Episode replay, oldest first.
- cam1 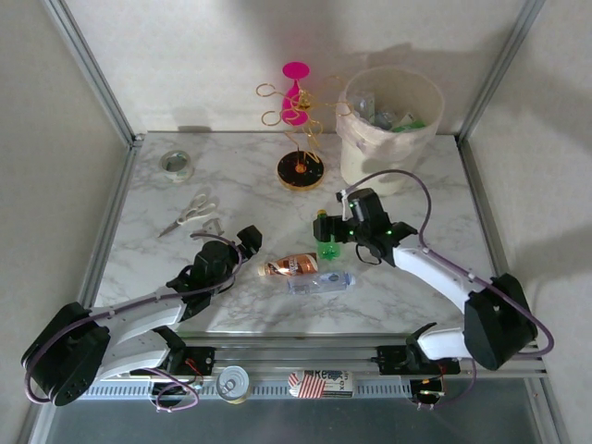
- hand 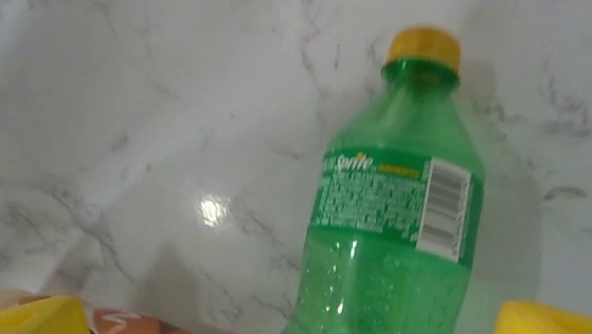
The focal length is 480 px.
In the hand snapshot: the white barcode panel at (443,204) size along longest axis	3 centimetres
